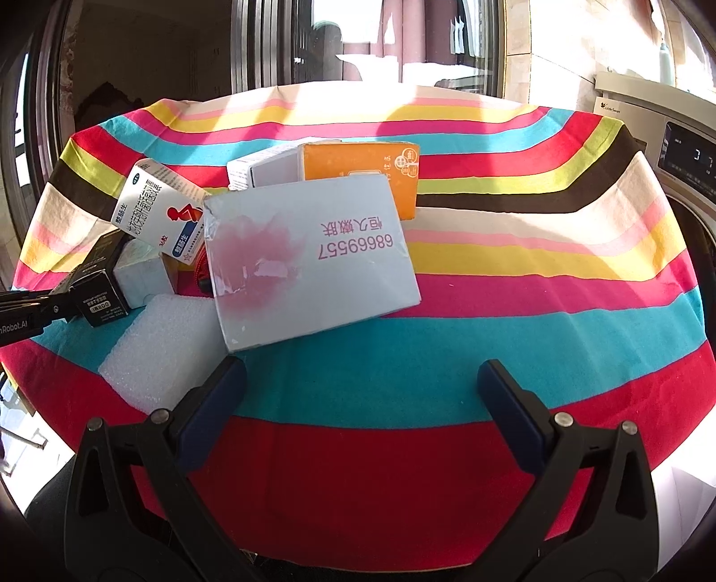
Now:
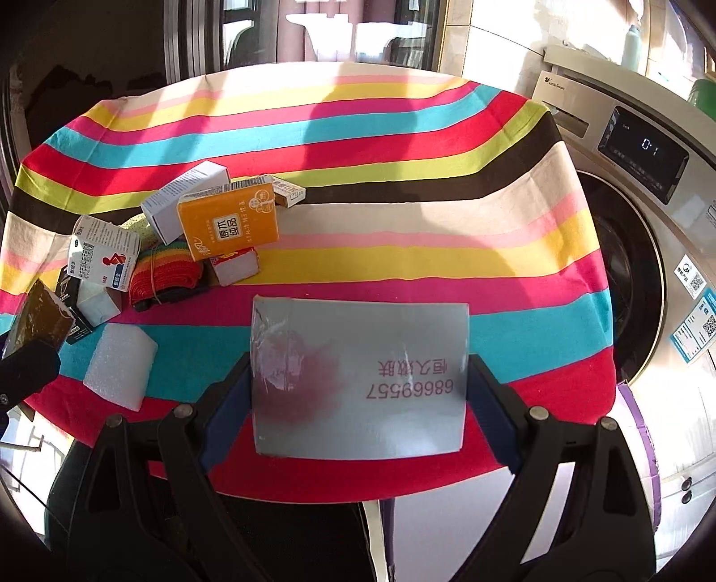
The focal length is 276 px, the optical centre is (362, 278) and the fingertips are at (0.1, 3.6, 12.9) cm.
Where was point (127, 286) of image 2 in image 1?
[194, 255]
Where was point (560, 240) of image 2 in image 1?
[653, 245]
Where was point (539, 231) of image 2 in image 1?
[633, 239]
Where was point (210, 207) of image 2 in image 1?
[348, 154]
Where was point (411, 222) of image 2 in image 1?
[523, 228]
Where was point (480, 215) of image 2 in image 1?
[579, 226]
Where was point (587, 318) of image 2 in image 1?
[686, 315]
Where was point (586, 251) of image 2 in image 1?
[677, 251]
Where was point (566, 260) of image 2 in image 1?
[661, 263]
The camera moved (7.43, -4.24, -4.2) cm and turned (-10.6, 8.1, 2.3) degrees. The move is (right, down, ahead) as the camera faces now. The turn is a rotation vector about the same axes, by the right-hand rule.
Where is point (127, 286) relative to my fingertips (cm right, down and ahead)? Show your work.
Same point in image 1: (194, 255)
Lens distortion: noticeable, but triangulation still works here
Without the rotation = (194, 255) rotated by (10.6, -8.1, -2.3) degrees = (126, 205)
Disparity in y = 205 - 286 = -81 px
Pixels from centre = 205 - 278 = -73 px
Depth = (focal length * move down - pixels from centre * move ahead) / disparity = (276 * (-4.24) - (-73) * (-4.2)) / (-81) = (-1170.24 - 306.6) / (-81) = -1476.84 / (-81) = 18.2 cm
Right of the camera: about -21.4 cm
Down from the camera: about 0.7 cm
From the fingertips = (right, down, depth) - fingertips = (-21.4, 0.7, 18.2) - (0.1, 3.6, 12.9) = (-21.5, -2.9, 5.3) cm
Between the fingers? no
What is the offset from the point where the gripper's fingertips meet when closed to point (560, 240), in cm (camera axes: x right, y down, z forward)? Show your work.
Same point in image 1: (653, 245)
Lens distortion: too large to triangulate
Depth: about 24.6 cm
Right of the camera: about 21.9 cm
Down from the camera: about -4.2 cm
From the fingertips = (right, down, depth) - fingertips = (21.9, -4.2, 24.6) - (0.1, 3.6, 12.9) = (21.8, -7.8, 11.7) cm
Between the fingers? no
